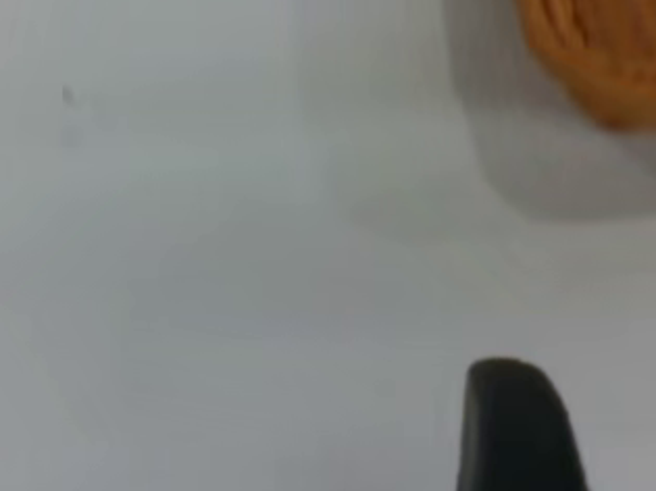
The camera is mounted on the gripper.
- How far off is pixel (344, 209) from whoever took this picture?
- 50.0 cm.
- Give the depth of pixel (61, 44) relative to the camera.
- 53.8 cm.
- Find the distance between pixel (536, 352) and the camera.
- 47.2 cm.
- What's the camera depth reading for pixel (594, 302)?
- 47.9 cm.
